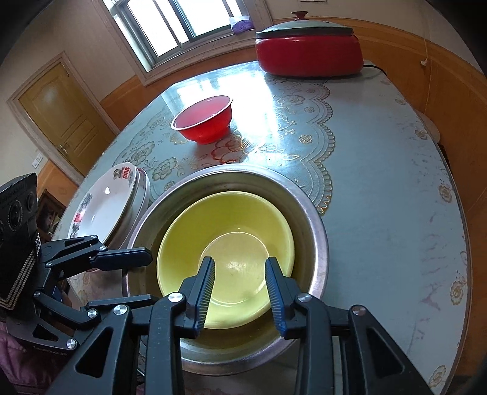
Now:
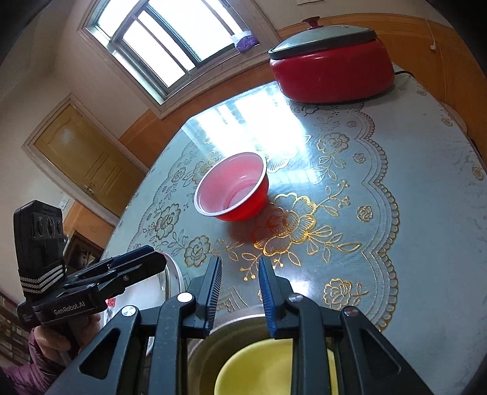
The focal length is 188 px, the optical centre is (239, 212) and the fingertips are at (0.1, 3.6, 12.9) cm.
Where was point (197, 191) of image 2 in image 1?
[174, 120]
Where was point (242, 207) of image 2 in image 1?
[207, 125]
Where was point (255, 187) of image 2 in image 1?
[220, 110]
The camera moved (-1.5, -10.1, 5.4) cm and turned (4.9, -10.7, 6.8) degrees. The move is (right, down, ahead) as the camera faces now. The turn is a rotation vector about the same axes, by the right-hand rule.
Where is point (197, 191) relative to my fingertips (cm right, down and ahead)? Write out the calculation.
In image 1: (174, 120)
Lens distortion: too large to triangulate
Depth by eye: about 27.8 cm
Right of the camera: about -6.4 cm
Down from the camera: about -3.1 cm
From the fingertips = (right, down, depth) - fingertips = (-6.4, -3.1, 27.8) - (0.1, 3.6, 12.9) = (-6.5, -6.7, 14.9) cm
Between the fingers? no
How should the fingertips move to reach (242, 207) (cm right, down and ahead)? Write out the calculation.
In image 1: (207, 125)
Lens distortion: too large to triangulate
Depth by eye: about 22.6 cm
Right of the camera = (x - centre x) * depth / focal length = (242 - 239) * 22.6 / 188 = 0.4 cm
Down from the camera = (y - centre y) * depth / focal length = (207 - 212) * 22.6 / 188 = -0.6 cm
From the fingertips = (right, down, depth) - fingertips = (0.4, -0.6, 22.6) - (0.1, 3.6, 12.9) = (0.3, -4.2, 9.7) cm
Between the fingers? no
